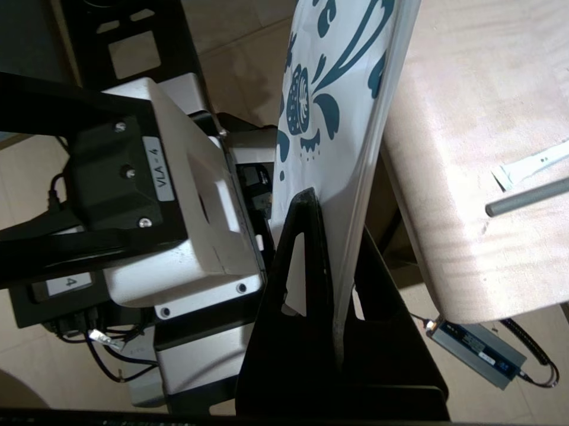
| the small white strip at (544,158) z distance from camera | 28.1 centimetres |
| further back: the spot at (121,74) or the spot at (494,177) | The spot at (121,74) |
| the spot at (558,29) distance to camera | 29.7 centimetres |
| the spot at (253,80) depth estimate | 114.8 centimetres |
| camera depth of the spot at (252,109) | 114.3 centimetres |
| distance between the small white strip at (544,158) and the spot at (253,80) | 98.1 centimetres |
